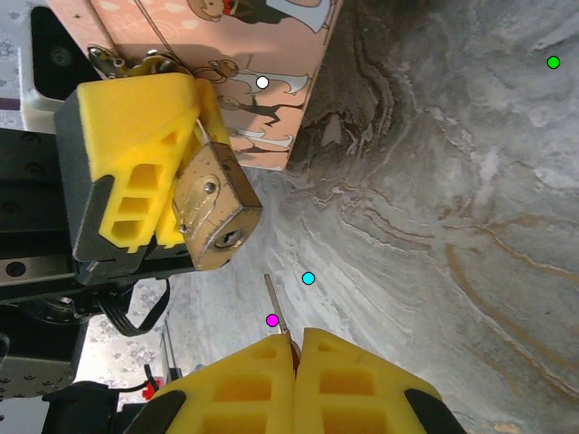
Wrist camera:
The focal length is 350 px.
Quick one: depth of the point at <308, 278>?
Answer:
19.2 centimetres
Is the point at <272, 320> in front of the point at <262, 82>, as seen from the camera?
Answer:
Nope
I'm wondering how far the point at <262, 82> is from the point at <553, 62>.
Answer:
8.7 centimetres
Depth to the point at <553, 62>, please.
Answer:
9.1 centimetres
